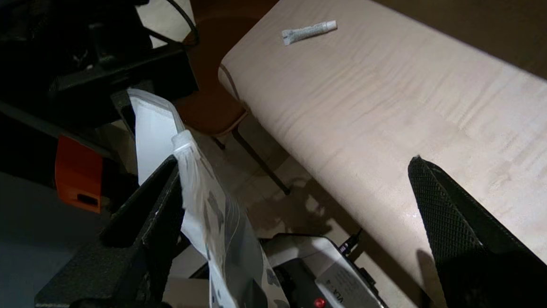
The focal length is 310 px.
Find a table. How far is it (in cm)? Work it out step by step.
Location: (399, 118)
Endpoints: (371, 236), (460, 41)
Apparent size = sqrt((460 - 371)**2 + (236 - 41)**2) = 214 px
True size ~ 23.1 cm
Depth = focal length * true size / apparent size = 310 * 23.1 / 214 = 33.5 cm
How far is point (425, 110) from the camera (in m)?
0.320
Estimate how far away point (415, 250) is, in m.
0.280
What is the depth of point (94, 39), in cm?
26.1
